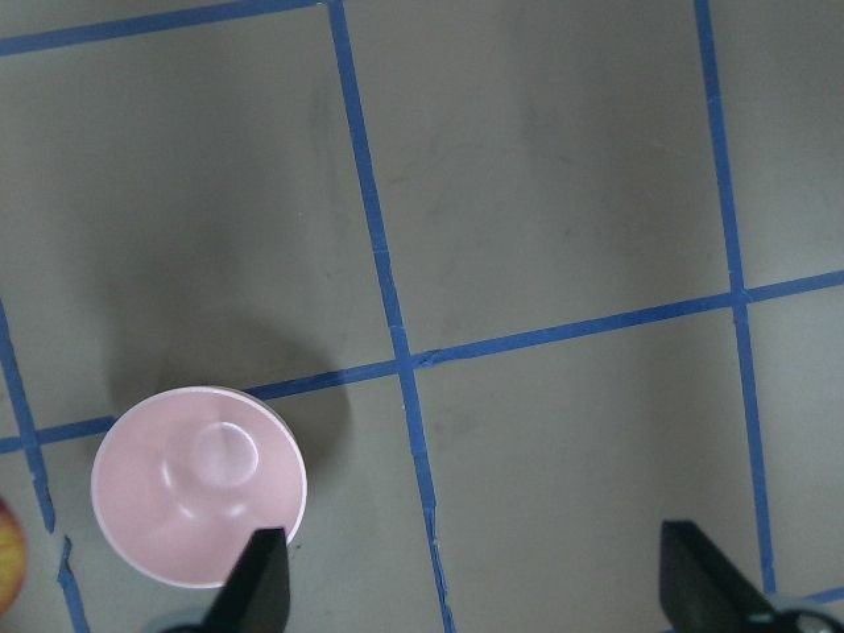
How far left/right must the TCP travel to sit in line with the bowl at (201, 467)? left 16.1 centimetres
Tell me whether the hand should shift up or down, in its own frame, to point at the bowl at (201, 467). down
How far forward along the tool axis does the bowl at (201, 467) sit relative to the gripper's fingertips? 23.4 centimetres
